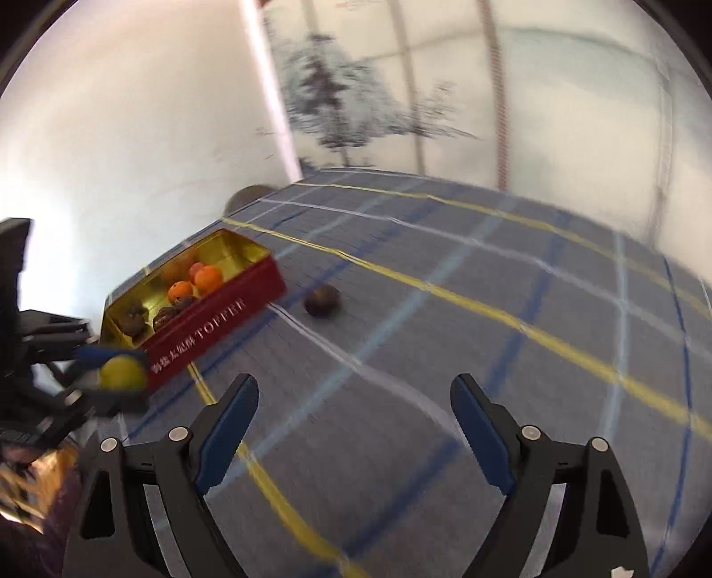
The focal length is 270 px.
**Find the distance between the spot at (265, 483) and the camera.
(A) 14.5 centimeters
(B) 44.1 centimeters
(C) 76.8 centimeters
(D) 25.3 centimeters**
(A)

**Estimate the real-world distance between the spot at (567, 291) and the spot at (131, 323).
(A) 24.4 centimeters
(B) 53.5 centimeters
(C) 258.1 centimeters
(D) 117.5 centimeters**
(B)

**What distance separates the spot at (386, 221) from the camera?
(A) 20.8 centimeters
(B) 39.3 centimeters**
(B)

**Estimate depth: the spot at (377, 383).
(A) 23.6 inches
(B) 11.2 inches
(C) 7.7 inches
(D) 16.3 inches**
(C)

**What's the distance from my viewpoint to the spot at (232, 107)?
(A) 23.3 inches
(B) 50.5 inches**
(B)

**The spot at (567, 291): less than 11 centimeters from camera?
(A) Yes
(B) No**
(B)

